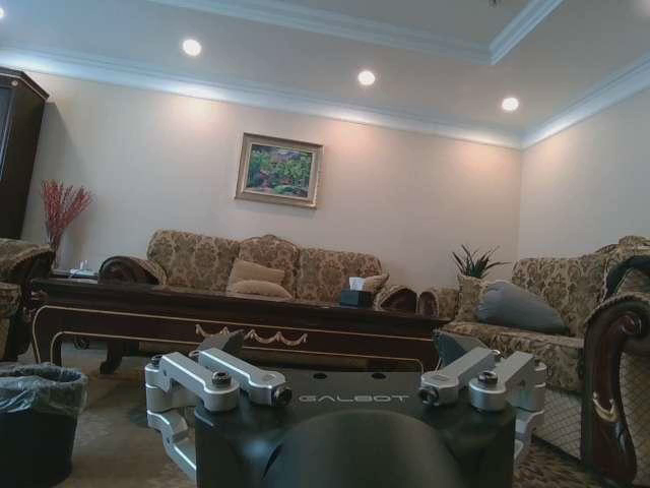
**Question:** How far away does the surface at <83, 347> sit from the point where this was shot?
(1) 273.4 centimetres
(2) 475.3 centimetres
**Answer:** 1

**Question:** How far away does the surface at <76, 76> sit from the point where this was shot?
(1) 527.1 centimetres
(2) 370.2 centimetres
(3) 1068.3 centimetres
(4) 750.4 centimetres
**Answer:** 2

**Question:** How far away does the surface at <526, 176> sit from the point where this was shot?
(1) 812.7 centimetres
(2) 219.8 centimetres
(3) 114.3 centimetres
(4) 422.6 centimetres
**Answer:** 4

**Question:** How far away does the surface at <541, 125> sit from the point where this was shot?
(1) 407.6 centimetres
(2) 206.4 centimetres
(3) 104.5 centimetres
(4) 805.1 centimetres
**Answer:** 1

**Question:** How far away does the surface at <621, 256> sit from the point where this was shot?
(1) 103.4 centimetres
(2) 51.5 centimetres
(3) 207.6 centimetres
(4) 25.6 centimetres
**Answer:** 3

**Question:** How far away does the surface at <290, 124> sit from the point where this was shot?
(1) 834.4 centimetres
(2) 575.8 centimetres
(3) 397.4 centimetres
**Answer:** 3

